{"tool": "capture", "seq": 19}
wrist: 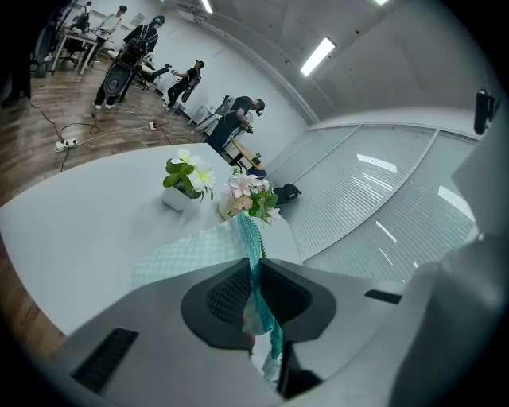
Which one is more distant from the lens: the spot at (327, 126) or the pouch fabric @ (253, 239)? spot at (327, 126)
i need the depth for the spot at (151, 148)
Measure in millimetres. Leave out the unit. 323
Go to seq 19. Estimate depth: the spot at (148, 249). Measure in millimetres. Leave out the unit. 173
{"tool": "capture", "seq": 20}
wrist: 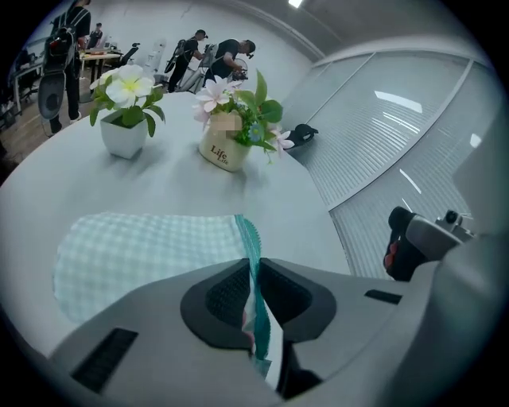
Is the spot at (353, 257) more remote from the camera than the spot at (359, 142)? No.
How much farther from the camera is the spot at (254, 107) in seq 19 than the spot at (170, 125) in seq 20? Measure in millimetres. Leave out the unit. 1333
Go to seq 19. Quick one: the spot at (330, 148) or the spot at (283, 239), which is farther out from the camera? spot at (330, 148)
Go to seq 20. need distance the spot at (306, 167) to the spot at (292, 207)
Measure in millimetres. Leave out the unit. 707
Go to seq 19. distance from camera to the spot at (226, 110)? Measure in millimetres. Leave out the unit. 1490
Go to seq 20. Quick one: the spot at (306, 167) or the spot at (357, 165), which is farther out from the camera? spot at (306, 167)
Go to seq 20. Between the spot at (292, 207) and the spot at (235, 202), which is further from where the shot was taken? spot at (292, 207)
